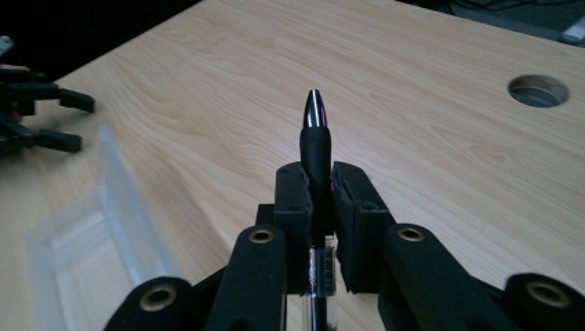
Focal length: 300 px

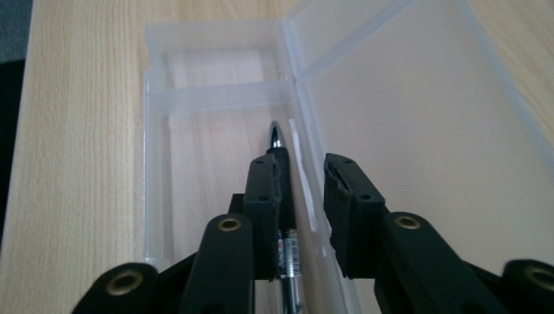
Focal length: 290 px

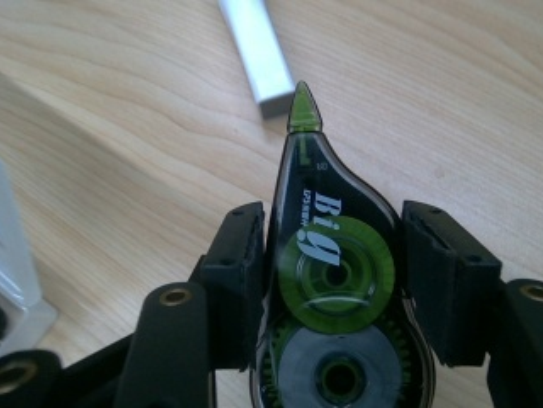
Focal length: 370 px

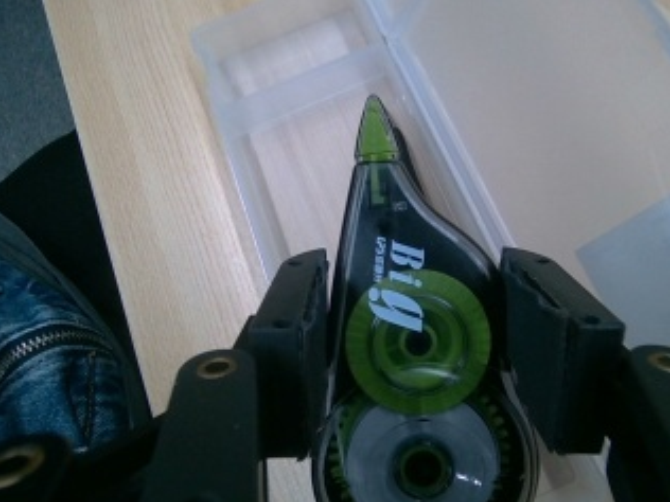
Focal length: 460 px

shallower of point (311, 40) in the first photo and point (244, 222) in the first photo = point (244, 222) in the first photo
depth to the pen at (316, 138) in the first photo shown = 0.101 metres
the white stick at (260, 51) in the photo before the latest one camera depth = 0.172 metres
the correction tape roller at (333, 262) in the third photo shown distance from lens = 0.087 metres
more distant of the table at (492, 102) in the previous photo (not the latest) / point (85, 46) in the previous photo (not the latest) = point (85, 46) in the previous photo (not the latest)
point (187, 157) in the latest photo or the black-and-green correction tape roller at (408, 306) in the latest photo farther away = point (187, 157) in the latest photo
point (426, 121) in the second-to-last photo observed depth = 0.175 metres
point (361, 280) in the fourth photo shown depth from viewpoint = 0.093 metres
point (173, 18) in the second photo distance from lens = 0.174 metres
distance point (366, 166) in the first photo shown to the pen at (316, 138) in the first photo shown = 0.185 metres
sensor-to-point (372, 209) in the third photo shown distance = 0.089 metres
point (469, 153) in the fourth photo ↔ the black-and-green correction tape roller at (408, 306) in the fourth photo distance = 0.106 metres
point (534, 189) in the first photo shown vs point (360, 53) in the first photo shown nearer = point (534, 189) in the first photo shown
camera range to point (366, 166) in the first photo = 0.276 metres
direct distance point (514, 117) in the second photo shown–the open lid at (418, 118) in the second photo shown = 0.064 metres
